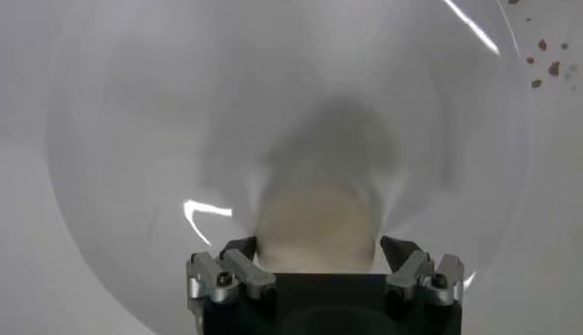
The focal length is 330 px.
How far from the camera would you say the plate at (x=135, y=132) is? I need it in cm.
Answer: 22 cm
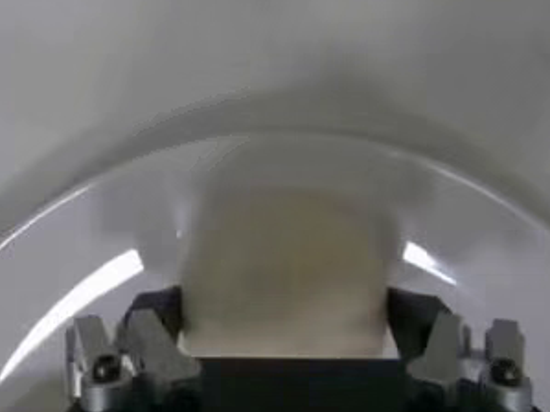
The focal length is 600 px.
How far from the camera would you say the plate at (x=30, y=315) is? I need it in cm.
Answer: 23 cm
